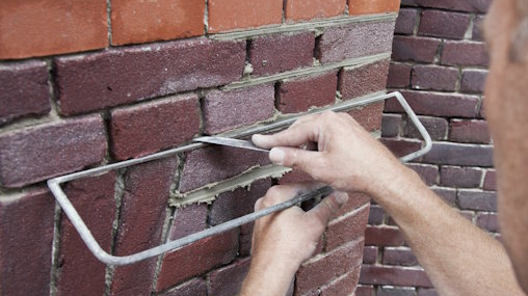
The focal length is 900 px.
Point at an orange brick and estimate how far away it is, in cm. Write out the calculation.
Position in the image: (157, 11)
Edge pixels: (111, 17), (204, 4)
Size in pixels = √((204 - 111)² + (17 - 4)²) = 94 px
Physical size ≈ 9.4 cm
Distance = focal length × physical size / size in pixels = 900 × 9.4 / 94 = 90.0 cm
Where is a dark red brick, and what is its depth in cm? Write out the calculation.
Position in the image: (146, 73)
Edge pixels: (56, 87), (243, 56)
Size in pixels = √((243 - 56)² + (87 - 56)²) = 190 px
Physical size ≈ 19.3 cm
Distance = focal length × physical size / size in pixels = 900 × 19.3 / 190 = 91.4 cm
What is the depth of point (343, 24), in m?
1.121
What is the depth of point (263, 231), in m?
1.071
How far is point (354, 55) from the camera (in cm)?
116.8
